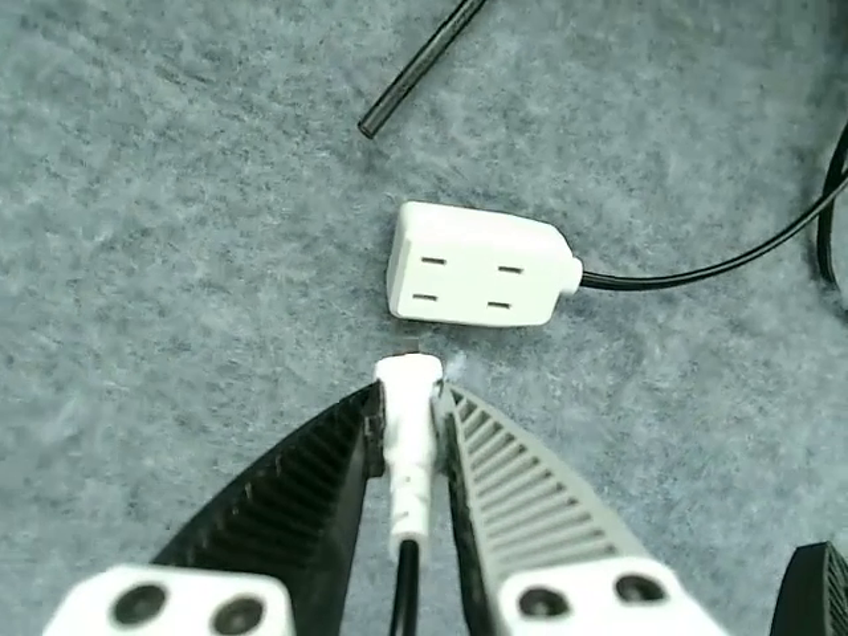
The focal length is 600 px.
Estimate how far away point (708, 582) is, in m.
0.236
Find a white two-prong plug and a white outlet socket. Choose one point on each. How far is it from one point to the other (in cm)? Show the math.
White two-prong plug: pixel (406, 425), depth ≈ 12.9 cm
White outlet socket: pixel (480, 265), depth ≈ 16.6 cm
Offset in the image plane ≈ 4.3 cm
Depth offset = 16.6 - 12.9 = 3.7 cm
Distance = sqrt(offset in the image plane^2 + depth offset^2) = sqrt(4.3^2 + 3.7^2) = 5.7 cm
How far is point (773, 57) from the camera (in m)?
0.199
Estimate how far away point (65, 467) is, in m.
0.176
